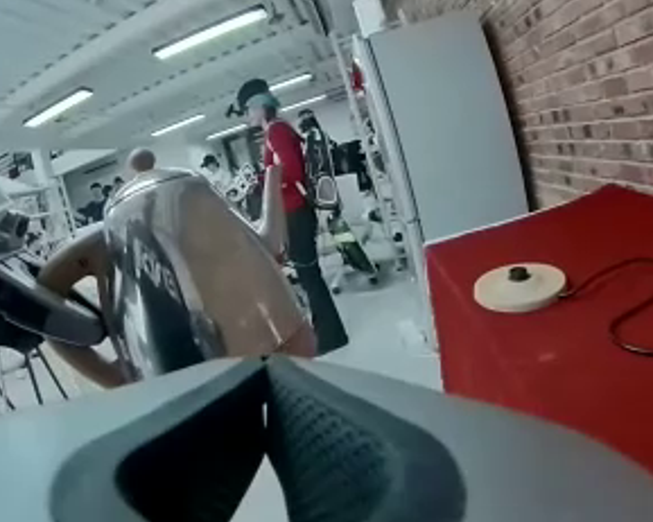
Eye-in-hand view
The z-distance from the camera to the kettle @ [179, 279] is 0.23 meters.
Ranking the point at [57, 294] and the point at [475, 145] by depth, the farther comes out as the point at [475, 145].
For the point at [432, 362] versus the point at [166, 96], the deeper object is the point at [166, 96].
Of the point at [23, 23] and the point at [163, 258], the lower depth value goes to the point at [163, 258].
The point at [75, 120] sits 3.39 meters from the camera.
